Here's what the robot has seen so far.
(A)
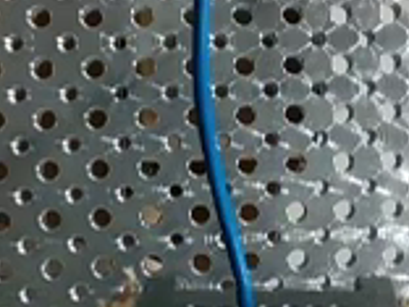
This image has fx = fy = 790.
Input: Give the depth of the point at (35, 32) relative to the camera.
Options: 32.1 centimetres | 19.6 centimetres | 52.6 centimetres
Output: 32.1 centimetres
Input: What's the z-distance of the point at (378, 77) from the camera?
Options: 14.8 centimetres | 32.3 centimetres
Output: 32.3 centimetres
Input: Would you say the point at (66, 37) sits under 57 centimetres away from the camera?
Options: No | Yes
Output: Yes
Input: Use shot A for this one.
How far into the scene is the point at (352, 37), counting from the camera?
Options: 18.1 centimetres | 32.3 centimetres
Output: 32.3 centimetres
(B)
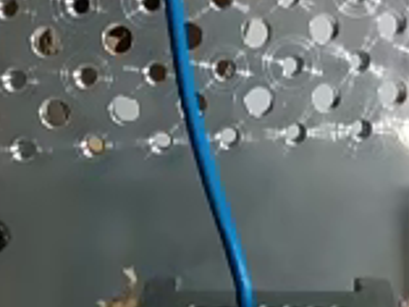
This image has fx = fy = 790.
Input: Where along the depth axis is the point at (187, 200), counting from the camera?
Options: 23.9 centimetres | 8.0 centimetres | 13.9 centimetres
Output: 23.9 centimetres
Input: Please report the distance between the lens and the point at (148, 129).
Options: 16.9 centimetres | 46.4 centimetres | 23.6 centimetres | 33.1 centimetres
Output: 23.6 centimetres
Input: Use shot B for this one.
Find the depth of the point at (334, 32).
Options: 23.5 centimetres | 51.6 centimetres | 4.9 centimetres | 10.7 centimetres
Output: 23.5 centimetres
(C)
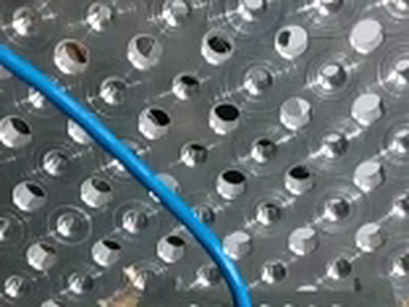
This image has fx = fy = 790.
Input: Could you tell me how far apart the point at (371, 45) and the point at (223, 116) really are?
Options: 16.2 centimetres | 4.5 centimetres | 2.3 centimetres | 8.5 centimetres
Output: 4.5 centimetres
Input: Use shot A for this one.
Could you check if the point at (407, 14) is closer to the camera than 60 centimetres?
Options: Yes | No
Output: Yes
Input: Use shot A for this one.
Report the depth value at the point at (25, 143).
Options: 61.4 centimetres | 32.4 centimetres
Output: 32.4 centimetres
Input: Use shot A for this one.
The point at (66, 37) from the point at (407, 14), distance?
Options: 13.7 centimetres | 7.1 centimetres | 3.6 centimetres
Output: 13.7 centimetres
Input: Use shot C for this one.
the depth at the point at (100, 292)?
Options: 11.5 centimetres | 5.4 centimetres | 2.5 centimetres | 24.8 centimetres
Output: 24.8 centimetres
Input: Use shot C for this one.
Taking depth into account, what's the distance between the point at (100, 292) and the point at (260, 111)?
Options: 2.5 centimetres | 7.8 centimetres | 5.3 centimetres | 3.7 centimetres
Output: 7.8 centimetres
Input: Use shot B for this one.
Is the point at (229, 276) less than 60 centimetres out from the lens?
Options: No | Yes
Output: Yes
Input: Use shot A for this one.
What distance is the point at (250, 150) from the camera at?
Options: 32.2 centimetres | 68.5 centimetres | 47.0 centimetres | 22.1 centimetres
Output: 32.2 centimetres
